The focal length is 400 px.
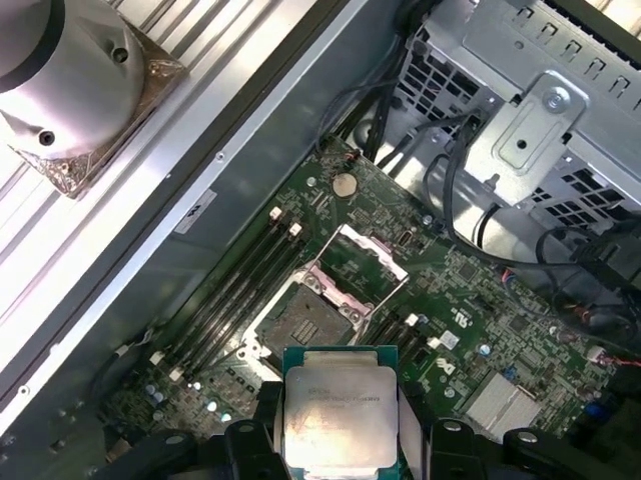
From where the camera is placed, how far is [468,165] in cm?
24.9

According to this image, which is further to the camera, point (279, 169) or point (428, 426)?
point (279, 169)

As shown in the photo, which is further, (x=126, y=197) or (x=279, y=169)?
(x=126, y=197)

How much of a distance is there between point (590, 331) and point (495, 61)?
22.4cm

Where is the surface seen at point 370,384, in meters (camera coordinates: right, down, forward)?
(0.020, 0.054, 0.153)

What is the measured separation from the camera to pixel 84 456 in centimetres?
25.2

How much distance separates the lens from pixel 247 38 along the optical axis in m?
0.369

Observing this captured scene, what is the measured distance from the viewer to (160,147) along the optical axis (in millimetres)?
365

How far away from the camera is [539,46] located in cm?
25.3

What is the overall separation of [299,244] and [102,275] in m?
0.167

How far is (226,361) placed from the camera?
0.322 m

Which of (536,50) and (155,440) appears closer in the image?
(155,440)

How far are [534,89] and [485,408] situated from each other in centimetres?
23.4

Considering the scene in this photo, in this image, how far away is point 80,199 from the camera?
0.363 m

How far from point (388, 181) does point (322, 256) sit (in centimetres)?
8.4

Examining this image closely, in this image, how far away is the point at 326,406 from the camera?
151 mm

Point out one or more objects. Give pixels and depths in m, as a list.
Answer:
- raised cpu cover (363,262): 0.327 m

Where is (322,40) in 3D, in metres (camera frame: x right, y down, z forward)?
(0.002, -0.096, 0.187)
